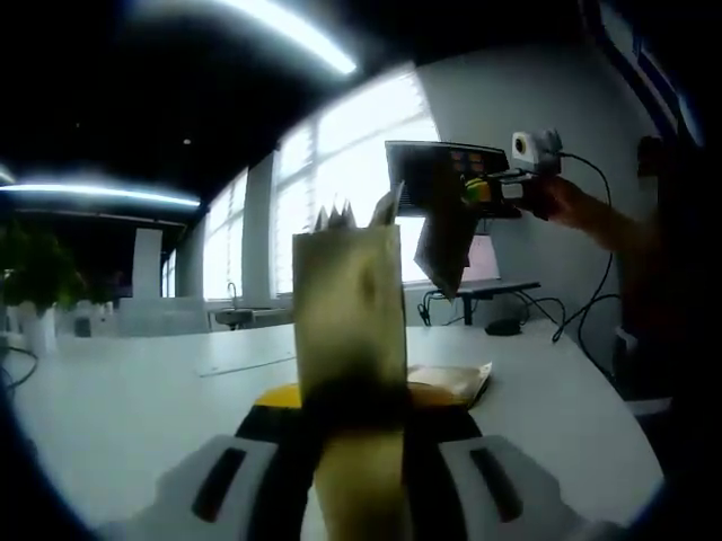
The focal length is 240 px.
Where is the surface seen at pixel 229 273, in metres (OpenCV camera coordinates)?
(-2.045, -0.067, 3.229)

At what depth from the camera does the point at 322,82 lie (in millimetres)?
2001

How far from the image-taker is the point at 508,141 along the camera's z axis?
1161mm

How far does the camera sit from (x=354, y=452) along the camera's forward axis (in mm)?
72

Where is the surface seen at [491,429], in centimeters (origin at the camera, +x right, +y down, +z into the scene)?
(12.2, 14.6, 17.1)

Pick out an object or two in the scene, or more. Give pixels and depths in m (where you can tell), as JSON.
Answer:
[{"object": "mask box", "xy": [349, 319], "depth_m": 0.077}, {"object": "white table", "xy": [135, 395]}]

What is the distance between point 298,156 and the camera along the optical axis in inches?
94.01

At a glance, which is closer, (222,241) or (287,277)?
(287,277)

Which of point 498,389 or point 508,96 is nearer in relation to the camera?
point 498,389

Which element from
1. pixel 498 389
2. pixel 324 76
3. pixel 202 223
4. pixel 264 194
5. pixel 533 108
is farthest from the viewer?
pixel 202 223

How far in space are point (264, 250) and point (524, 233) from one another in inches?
99.89

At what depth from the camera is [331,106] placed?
2095 mm

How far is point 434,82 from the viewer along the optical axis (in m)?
1.407

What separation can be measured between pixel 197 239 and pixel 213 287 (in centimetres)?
151.4

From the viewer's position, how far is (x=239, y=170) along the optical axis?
324.4 cm

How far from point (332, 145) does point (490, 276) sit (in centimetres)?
186.1

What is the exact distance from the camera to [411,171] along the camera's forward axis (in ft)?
3.375

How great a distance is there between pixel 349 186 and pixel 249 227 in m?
1.650
